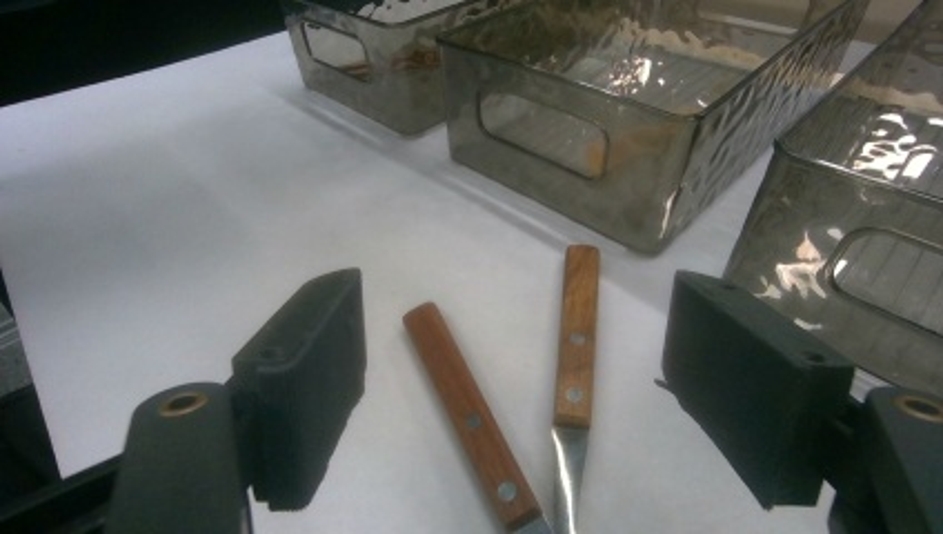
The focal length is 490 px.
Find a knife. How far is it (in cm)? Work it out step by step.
Pixel: (490, 452)
Edge pixels: (459, 433), (493, 416)
Size in pixels = √((493 - 459)² + (433 - 416)²) = 38 px
True size ≈ 1.3 cm
Distance = focal length × true size / size in pixels = 490 × 1.3 / 38 = 16.8 cm
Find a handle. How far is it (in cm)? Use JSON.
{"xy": [581, 274], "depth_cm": 22.1}
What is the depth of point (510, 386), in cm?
19.4
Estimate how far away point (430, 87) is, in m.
0.327
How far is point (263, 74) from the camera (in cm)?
43.7
